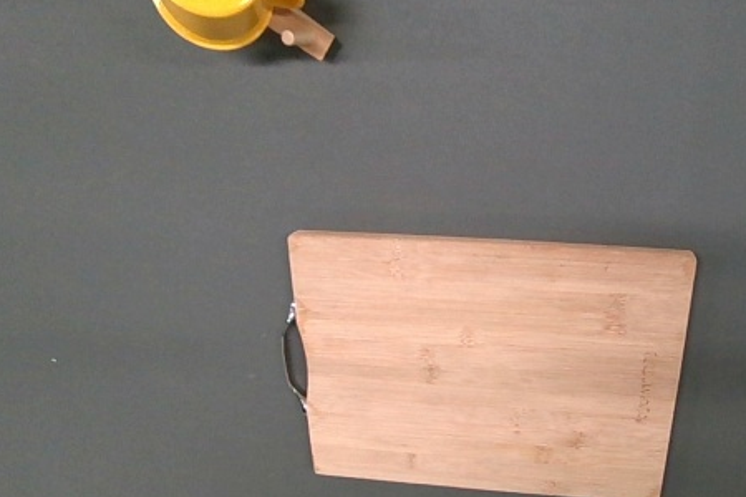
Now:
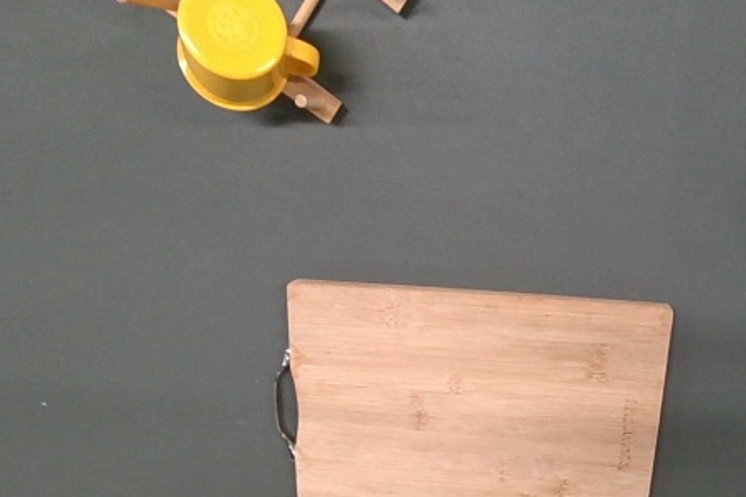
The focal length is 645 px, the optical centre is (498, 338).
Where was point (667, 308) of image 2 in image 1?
[690, 256]
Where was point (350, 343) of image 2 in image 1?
[356, 296]
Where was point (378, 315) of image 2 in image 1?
[384, 267]
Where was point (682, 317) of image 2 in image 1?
[706, 264]
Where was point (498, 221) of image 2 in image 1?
[508, 164]
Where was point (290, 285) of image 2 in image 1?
[291, 237]
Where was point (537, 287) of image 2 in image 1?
[552, 234]
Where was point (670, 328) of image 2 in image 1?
[693, 277]
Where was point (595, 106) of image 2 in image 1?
[614, 33]
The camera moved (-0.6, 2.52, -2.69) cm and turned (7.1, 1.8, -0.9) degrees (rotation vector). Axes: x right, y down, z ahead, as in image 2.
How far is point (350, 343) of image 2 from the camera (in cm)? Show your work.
Same point in image 1: (356, 296)
Lens distortion: small
With the camera's turn undone = (356, 296) rotated by (-7.1, -1.8, 0.9) degrees = (335, 374)
Parallax in y = 374 - 343 = 31 px
Pixels from centre = 374 - 338 = 36 px
Depth = (focal length × move down - pixels from centre × move ahead) / parallax = (645 × 2.52 - 36 × (-2.69)) / 31 = (1625.4 - (-96.84)) / 31 = 1722.24 / 31 = 55.6 cm
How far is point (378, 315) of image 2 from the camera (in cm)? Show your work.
Same point in image 1: (384, 267)
Lens distortion: small
With the camera's turn undone = (384, 267) rotated by (-7.1, -1.8, 0.9) degrees = (364, 345)
Parallax in y = 345 - 315 = 30 px
Pixels from centre = 345 - 338 = 7 px
Depth = (focal length × move down - pixels from centre × move ahead) / parallax = (645 × 2.52 - 7 × (-2.69)) / 30 = (1625.4 - (-18.83)) / 30 = 1644.23 / 30 = 54.8 cm
